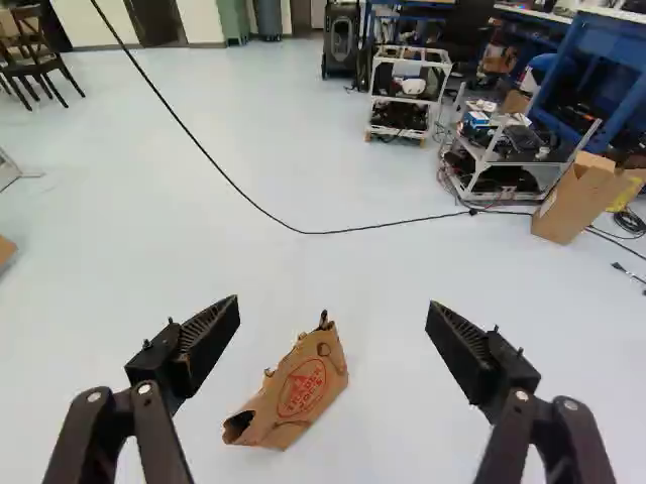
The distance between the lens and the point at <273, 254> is 1.30 metres.
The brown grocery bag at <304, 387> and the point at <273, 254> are 0.74 metres apart.
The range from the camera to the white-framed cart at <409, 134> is 2.10 metres.
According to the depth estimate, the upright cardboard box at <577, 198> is 1.28 metres from the camera.
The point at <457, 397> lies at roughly 0.87 metres from the camera.
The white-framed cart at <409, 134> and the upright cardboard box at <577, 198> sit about 1.29 metres from each other.
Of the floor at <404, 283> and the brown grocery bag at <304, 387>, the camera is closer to the brown grocery bag.
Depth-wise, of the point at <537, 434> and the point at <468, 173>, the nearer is the point at <537, 434>.
